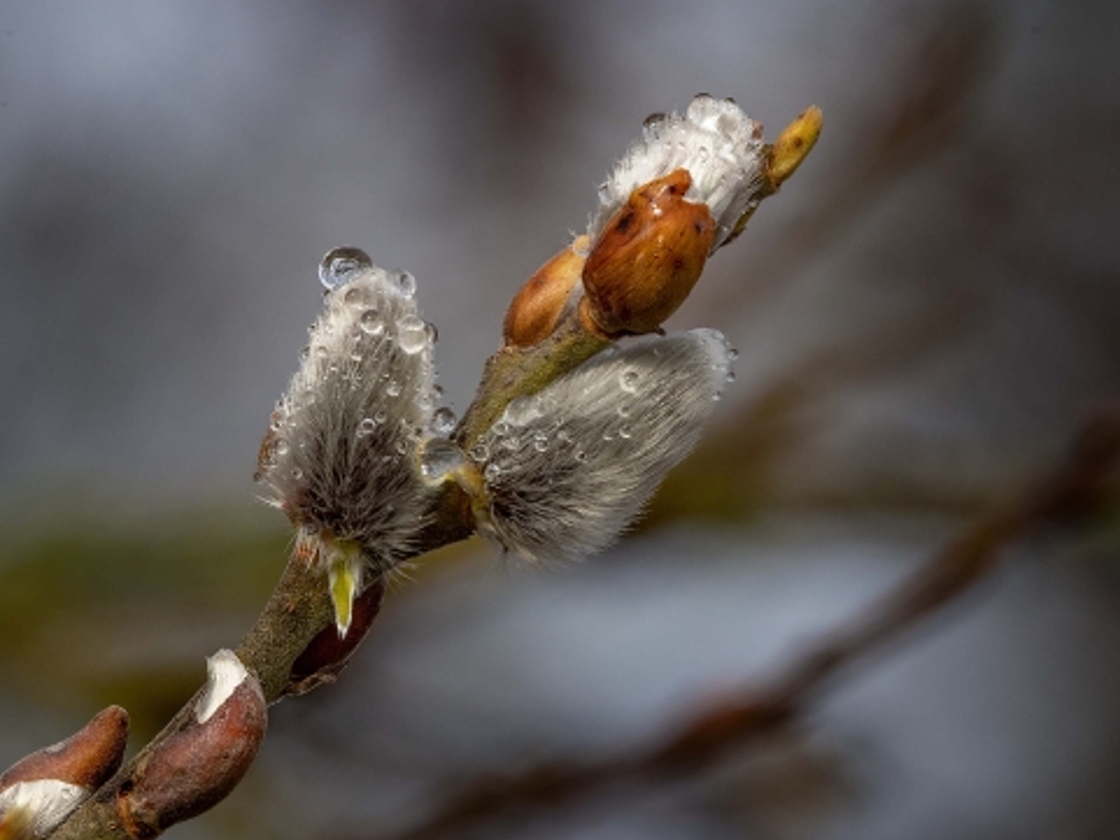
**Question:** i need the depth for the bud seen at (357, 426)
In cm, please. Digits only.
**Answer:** 10

